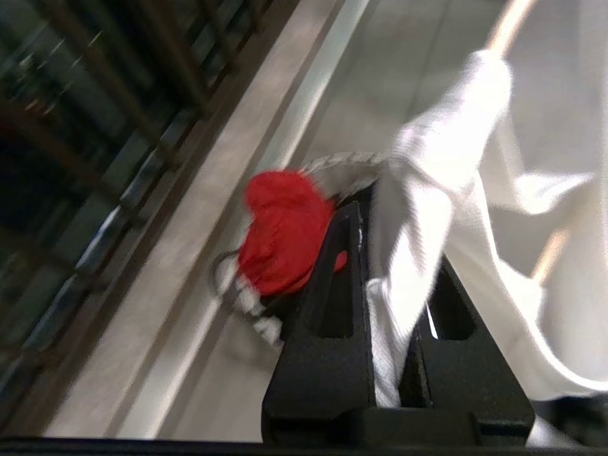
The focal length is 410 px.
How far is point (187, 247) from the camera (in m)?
0.76
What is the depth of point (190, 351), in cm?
83.7
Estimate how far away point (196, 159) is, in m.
0.81
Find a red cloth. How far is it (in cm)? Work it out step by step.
Position in the image: (292, 213)
Opposite edges: (279, 293), (293, 172)
Size in pixels = √((293 − 279)² + (293 − 172)²) = 122 px
True size ≈ 20.2 cm
Depth = focal length × true size / size in pixels = 410 × 20.2 / 122 = 67.9 cm
